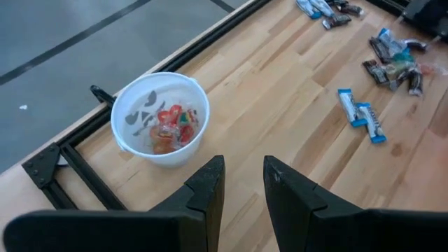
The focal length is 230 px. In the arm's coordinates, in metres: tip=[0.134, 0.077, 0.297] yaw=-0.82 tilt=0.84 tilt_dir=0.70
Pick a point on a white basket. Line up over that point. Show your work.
White basket: pixel (159, 90)
Where the gripper would land: (221, 225)
Gap right in the picture ~ -0.116 m
Gap up in the picture ~ 0.212 m
Picture right, in the arm's axes = (cos(yaw), sin(yaw)) = (cos(-0.82), sin(-0.82)) = (0.682, -0.731)
Picture up, in the arm's axes = (-sin(yaw), cos(yaw)) = (0.731, 0.682)
Move = gap right * picture right + gap up * picture up = -0.116 * (0.682, -0.731) + 0.212 * (0.731, 0.682) = (0.076, 0.229) m
Goal = tip + move = (0.134, 0.077) + (0.076, 0.229) = (0.210, 0.306) m
Distance to move = sqrt(0.076**2 + 0.229**2) = 0.241 m
Lined up before the move (within 0.02 m)? 0.241 >= 0.02, so no
